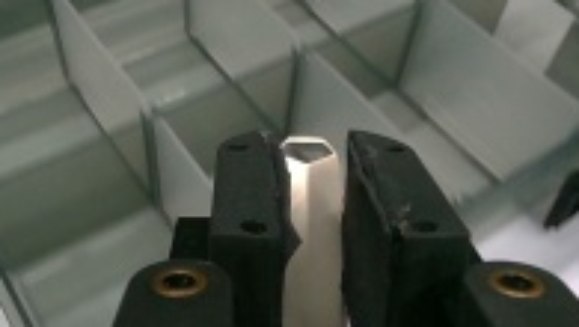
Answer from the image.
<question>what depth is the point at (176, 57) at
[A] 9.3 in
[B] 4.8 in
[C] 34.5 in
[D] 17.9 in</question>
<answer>A</answer>
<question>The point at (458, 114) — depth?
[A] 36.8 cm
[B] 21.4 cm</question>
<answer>B</answer>
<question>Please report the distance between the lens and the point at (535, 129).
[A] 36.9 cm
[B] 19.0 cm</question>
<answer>B</answer>
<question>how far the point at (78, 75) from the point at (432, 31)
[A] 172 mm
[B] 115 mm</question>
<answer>B</answer>
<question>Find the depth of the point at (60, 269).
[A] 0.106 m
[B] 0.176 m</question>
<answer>B</answer>
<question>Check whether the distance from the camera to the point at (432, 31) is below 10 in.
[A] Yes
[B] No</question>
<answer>A</answer>
